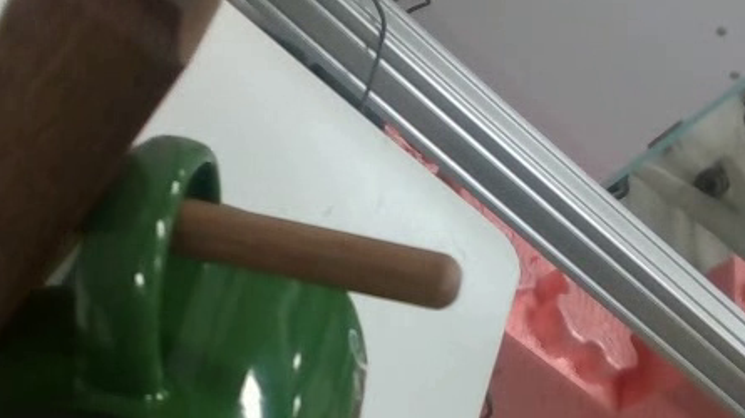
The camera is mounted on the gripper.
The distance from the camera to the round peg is 16 centimetres.
